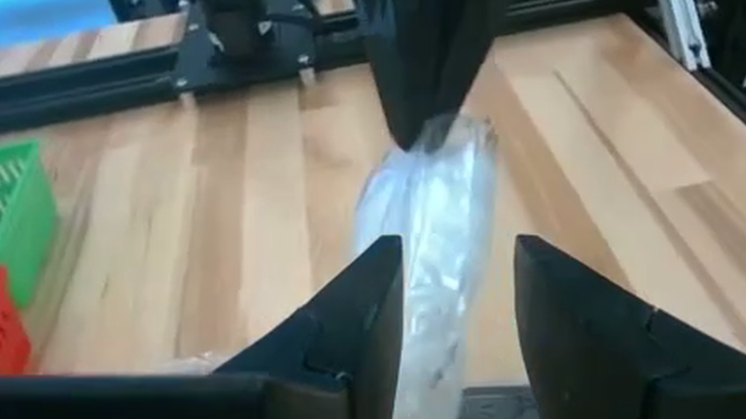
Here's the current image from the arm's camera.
[request] How far is the green basket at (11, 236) from me, looking through this camera? Roughly is fine. Reply in plain English.
[reply] As far as I can tell, the green basket is 33 cm from the camera.
[request] Is the green basket right of the gripper or left of it? Reply in plain English.
[reply] In this image, the green basket sits on the gripper's left.
